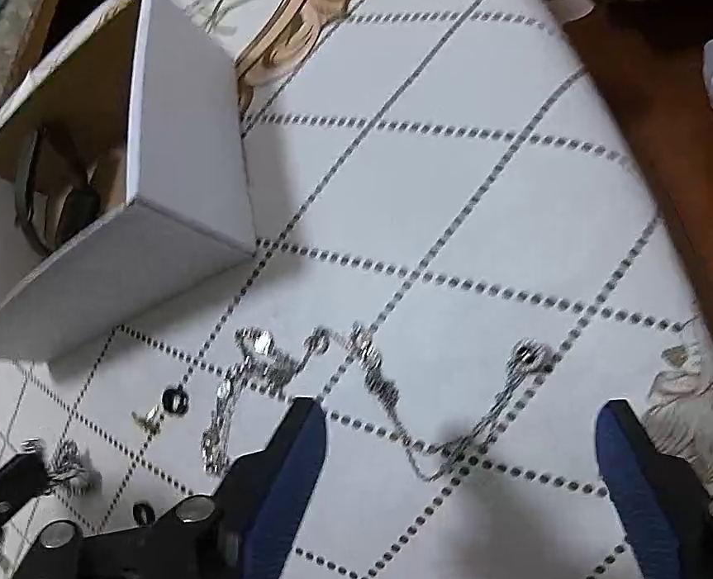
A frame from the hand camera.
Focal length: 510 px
<question>Guess how far the point at (261, 482) is from the lens.
(A) 4.6 cm
(B) 8.2 cm
(C) 2.5 cm
(D) 1.4 cm</question>
<answer>B</answer>
<question>Can you measure the point at (231, 248) to the point at (311, 111)?
(A) 7.0 cm
(B) 3.8 cm</question>
<answer>A</answer>
<question>Tell me how far into the scene the point at (311, 111) sits, measured from the camera.
(A) 21.6 cm
(B) 31.7 cm</question>
<answer>A</answer>
<question>the depth at the point at (544, 40)?
(A) 38.4 cm
(B) 17.5 cm</question>
<answer>B</answer>
<question>What's the depth to the point at (92, 533)?
(A) 47.9 cm
(B) 23.3 cm
(C) 98.5 cm
(D) 11.3 cm</question>
<answer>B</answer>
<question>Using depth, how far is the point at (544, 40) from the point at (374, 324)?
(A) 13.0 cm
(B) 23.6 cm</question>
<answer>A</answer>
<question>Distance of the point at (374, 324) from the lens?
(A) 28.8 cm
(B) 18.2 cm</question>
<answer>B</answer>
<question>Depth check: which is nearer the camera, the point at (231, 248) or the point at (514, 285)?
(A) the point at (514, 285)
(B) the point at (231, 248)</question>
<answer>A</answer>
